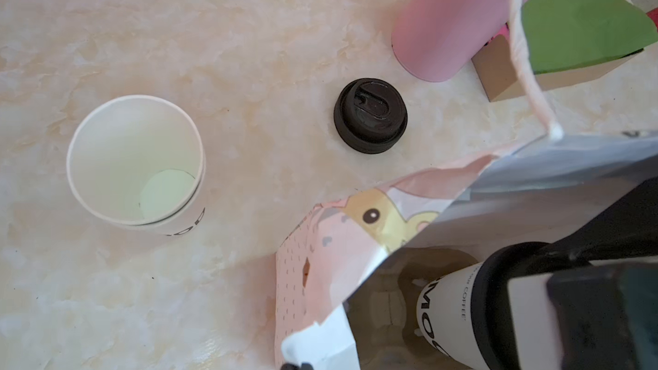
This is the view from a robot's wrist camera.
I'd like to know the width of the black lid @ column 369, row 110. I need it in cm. roughly 8.6 cm
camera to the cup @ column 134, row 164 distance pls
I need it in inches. 11.0 in, roughly.
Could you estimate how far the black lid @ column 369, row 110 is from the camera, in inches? About 14.4 in from the camera.
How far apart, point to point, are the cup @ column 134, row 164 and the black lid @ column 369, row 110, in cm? Looks like 25.6 cm.
